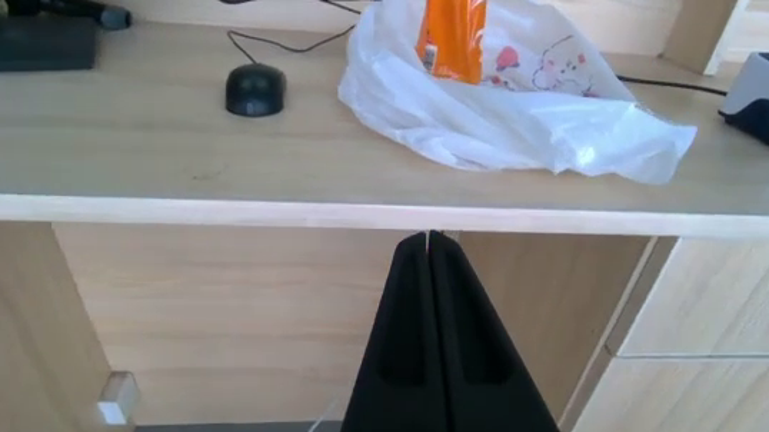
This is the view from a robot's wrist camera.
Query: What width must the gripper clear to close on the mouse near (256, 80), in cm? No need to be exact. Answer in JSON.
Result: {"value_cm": 5}
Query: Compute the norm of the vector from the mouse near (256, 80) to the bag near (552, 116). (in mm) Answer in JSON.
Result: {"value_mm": 266}
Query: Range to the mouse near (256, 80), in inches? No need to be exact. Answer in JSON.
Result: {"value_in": 16}
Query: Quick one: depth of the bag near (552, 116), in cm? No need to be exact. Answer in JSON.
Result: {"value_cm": 27}
